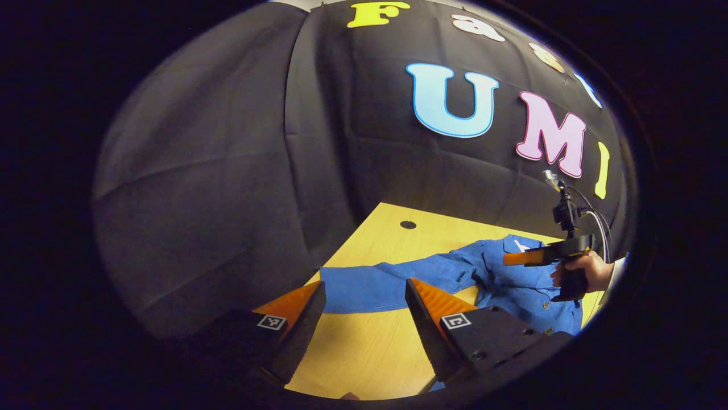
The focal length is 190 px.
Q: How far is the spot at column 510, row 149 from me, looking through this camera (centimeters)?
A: 44.0 centimeters
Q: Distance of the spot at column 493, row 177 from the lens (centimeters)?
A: 51.8 centimeters
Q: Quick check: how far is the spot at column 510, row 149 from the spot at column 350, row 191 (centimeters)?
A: 67.0 centimeters
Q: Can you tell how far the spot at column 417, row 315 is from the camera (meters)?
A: 0.100 meters
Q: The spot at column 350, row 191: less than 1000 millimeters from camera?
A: yes
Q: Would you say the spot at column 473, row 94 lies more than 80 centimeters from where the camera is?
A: no
